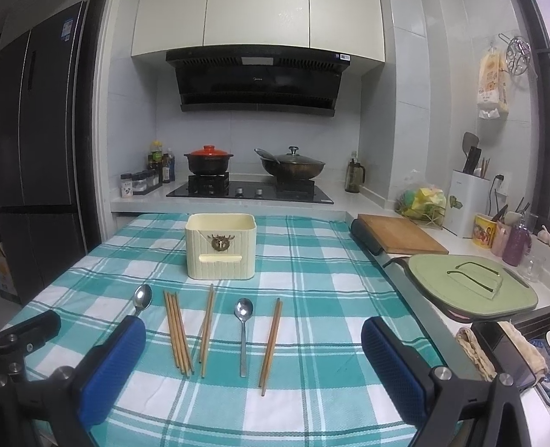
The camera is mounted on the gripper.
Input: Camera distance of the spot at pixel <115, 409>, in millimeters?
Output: 224
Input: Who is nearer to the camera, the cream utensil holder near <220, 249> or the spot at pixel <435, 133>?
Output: cream utensil holder near <220, 249>
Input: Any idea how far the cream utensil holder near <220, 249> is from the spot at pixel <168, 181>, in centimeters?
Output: 103.5
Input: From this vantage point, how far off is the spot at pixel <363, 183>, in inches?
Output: 56.0
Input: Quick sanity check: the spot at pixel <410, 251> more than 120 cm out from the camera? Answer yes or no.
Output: no
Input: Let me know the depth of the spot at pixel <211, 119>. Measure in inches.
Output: 56.6
